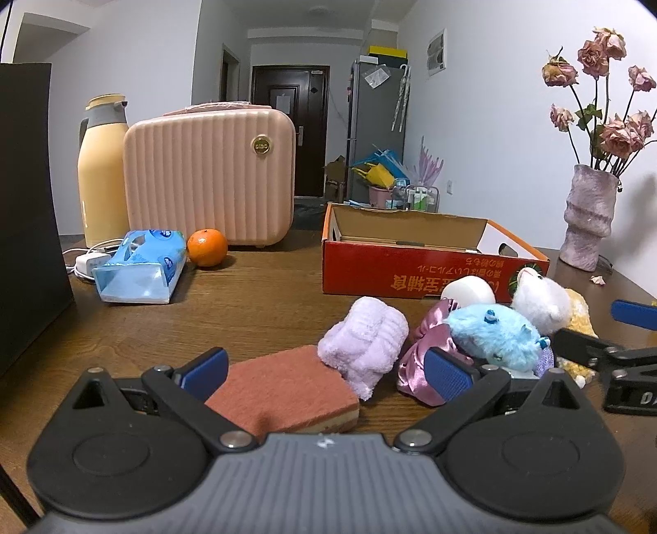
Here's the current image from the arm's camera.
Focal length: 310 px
Find which of the point at x=313, y=223 and the point at x=297, y=426 lies farther from the camera. point at x=313, y=223
Depth check: which is nearer the camera, the point at x=374, y=137 or the point at x=479, y=100? point at x=479, y=100
Which of these two is further from the camera: the point at x=433, y=339, the point at x=428, y=252? point at x=428, y=252
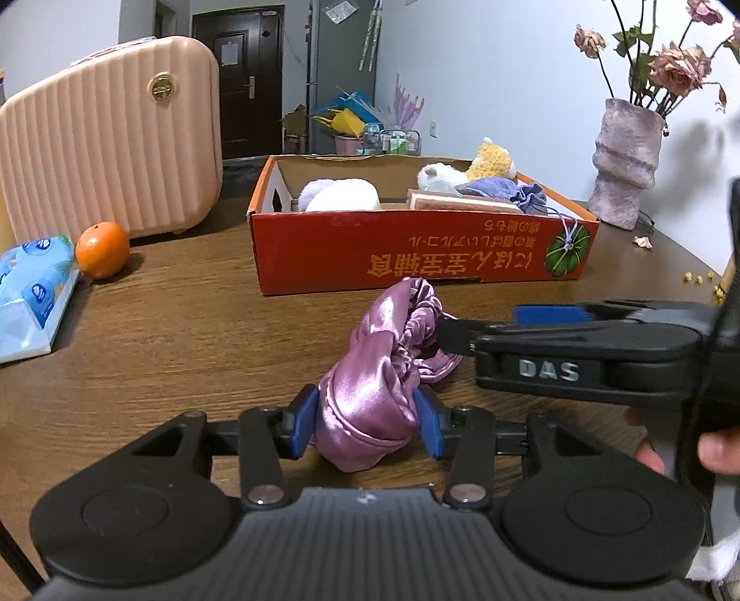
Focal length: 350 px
Find which of the point at x=557, y=120 and the point at x=547, y=402 lies farther from the camera. point at x=557, y=120
Depth check: which is nearer the camera, the point at x=158, y=118 or the point at x=276, y=106? point at x=158, y=118
Which of these two is further from the camera: the point at x=141, y=390, the point at x=297, y=157? point at x=297, y=157
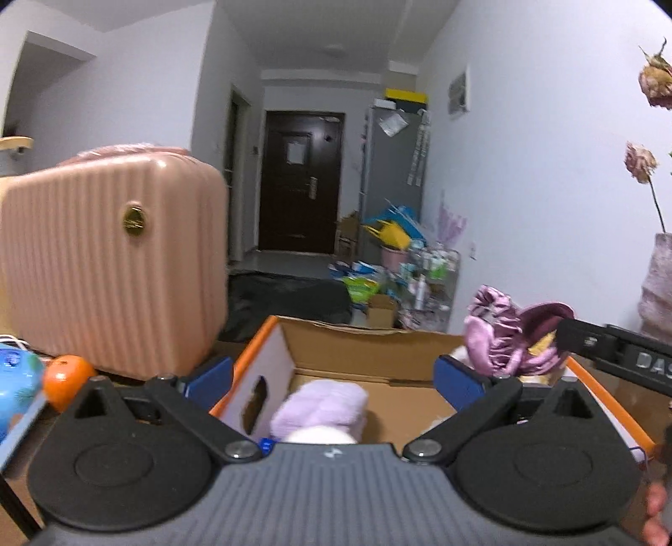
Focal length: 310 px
Find which of the point at x=262, y=379 and the point at x=375, y=46 lies farther from the camera. point at x=375, y=46
Which of these two is further from the camera: the point at x=208, y=174, the point at x=487, y=389? point at x=208, y=174
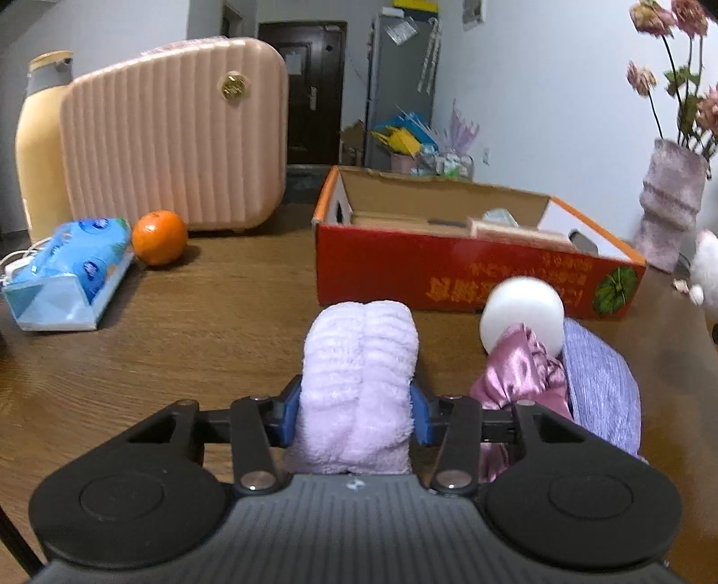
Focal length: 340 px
Find which of the point at x=448, y=50 and the point at x=234, y=83 lies farther from the camera. point at x=448, y=50
Which of these two is further from the camera: the point at x=223, y=252, the point at x=421, y=567? point at x=223, y=252
